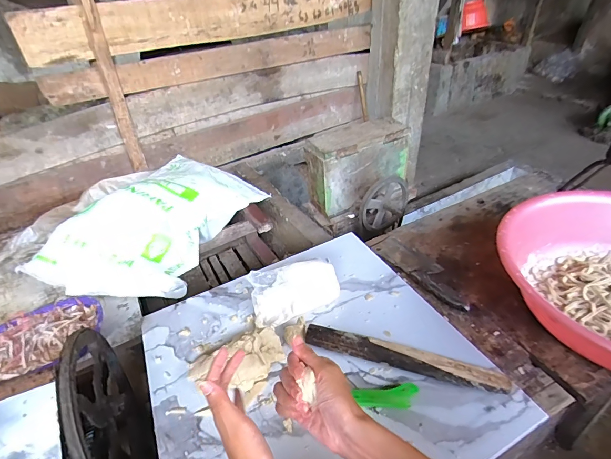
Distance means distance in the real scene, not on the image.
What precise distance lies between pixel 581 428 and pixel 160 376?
1.318m

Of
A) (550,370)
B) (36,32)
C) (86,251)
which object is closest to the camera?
(550,370)

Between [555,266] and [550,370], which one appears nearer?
[550,370]

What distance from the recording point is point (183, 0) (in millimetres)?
1330

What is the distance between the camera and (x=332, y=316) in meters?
0.641

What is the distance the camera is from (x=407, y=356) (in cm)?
52.7

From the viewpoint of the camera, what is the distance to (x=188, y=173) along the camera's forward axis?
3.944 ft

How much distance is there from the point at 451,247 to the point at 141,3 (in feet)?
4.400

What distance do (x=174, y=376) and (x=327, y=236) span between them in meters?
0.719

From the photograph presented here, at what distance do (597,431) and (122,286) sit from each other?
1.719 metres

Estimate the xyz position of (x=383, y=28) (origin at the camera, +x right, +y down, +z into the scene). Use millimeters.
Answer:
(398, -1022, 1769)

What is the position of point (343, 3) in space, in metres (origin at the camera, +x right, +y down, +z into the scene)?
(0.185, -1.110, 1.707)

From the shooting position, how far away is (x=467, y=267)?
0.726 m

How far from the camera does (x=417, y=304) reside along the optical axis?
64.5 cm

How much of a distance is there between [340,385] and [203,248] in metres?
0.991

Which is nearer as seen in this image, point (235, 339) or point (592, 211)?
point (235, 339)

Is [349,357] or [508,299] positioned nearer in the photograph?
[349,357]

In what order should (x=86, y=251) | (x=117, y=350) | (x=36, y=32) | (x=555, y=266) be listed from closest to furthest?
(x=555, y=266) → (x=117, y=350) → (x=86, y=251) → (x=36, y=32)

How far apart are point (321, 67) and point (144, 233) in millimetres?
1263

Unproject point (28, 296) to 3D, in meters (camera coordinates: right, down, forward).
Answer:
(-0.853, 0.205, 1.068)

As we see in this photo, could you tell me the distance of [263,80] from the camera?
1652mm

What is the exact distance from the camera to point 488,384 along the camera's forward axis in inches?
19.34

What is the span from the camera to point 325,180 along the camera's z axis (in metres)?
1.109
